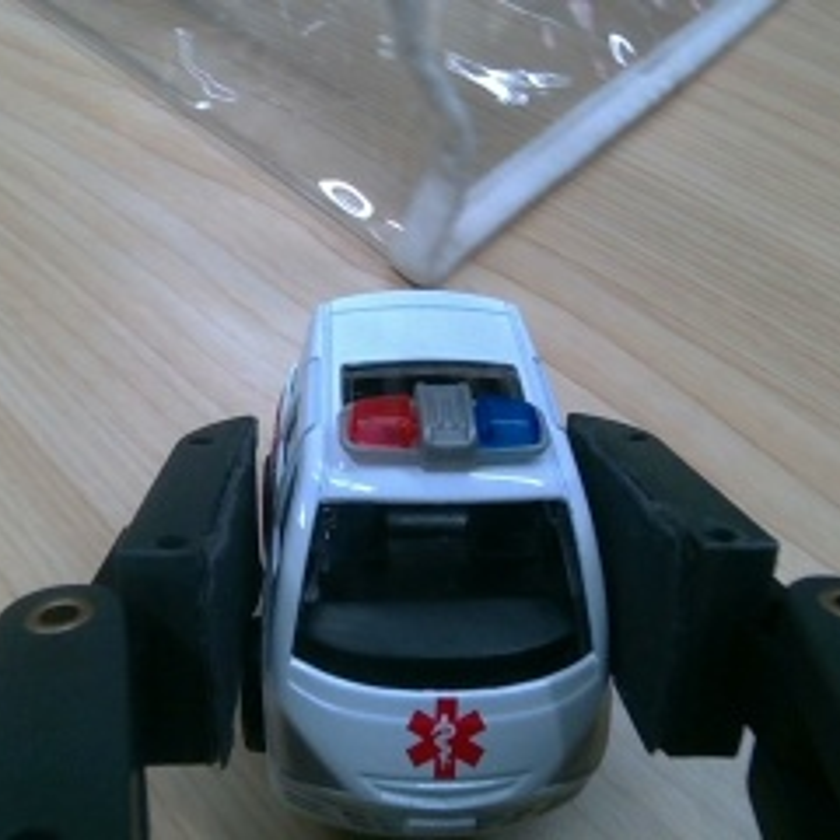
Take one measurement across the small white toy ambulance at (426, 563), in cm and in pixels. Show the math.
True size ≈ 3.2 cm
Opposite edges: (267, 563), (596, 563)
Size in the image = 596 - 267 = 329 px
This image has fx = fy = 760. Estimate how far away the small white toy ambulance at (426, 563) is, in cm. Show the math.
Distance = focal length × true size / size in the image = 760 × 3.2 / 329 = 7.4 cm
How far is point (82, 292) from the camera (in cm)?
14.9
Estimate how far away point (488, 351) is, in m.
0.086
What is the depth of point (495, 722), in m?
0.070
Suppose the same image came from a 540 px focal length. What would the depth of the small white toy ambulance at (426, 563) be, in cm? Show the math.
Distance = focal length × true size / size in the image = 540 × 3.2 / 329 = 5.3 cm
